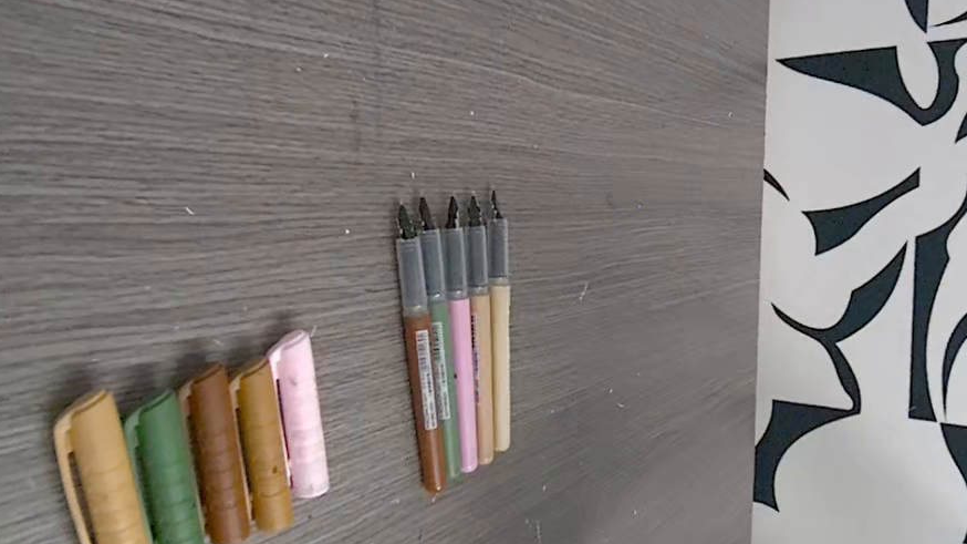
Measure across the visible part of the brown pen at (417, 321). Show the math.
True size ≈ 12.1 cm
Edges: (407, 209), (434, 493)
Size in the image = √((434 - 407)² + (493 - 209)²) = 285 px
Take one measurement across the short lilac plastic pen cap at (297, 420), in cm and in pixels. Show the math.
True size ≈ 5.8 cm
Edges: (286, 334), (308, 498)
Size in the image = √((308 - 286)² + (498 - 334)²) = 165 px
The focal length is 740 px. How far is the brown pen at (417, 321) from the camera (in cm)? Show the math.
Distance from the camera = focal length × true size / size in the image = 740 × 12.1 / 285 = 31.4 cm
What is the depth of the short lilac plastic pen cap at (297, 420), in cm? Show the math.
Distance from the camera = focal length × true size / size in the image = 740 × 5.8 / 165 = 26.0 cm
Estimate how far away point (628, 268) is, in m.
0.503
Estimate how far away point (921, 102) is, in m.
0.690
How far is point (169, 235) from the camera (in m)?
0.240
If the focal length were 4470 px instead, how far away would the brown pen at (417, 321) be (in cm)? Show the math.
Distance from the camera = focal length × true size / size in the image = 4470 × 12.1 / 285 = 189.8 cm
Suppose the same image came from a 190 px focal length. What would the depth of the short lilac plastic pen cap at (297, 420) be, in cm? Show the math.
Distance from the camera = focal length × true size / size in the image = 190 × 5.8 / 165 = 6.7 cm
